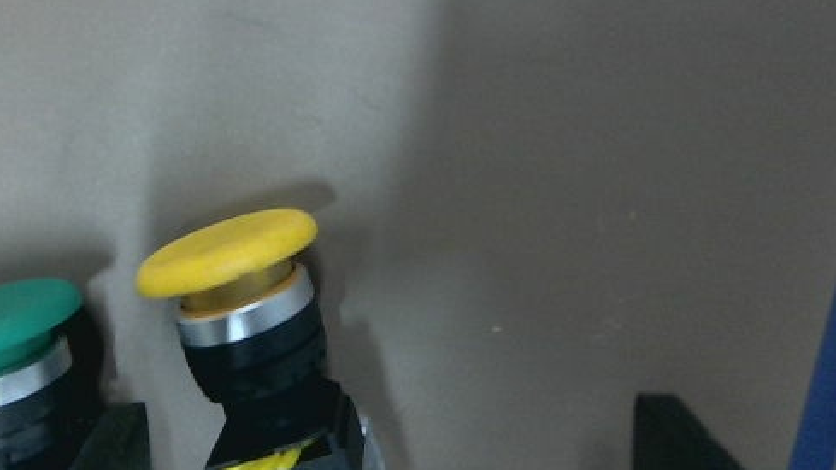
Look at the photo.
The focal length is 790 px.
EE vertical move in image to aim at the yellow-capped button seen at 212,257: Up.
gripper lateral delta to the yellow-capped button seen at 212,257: 34 mm to the left.
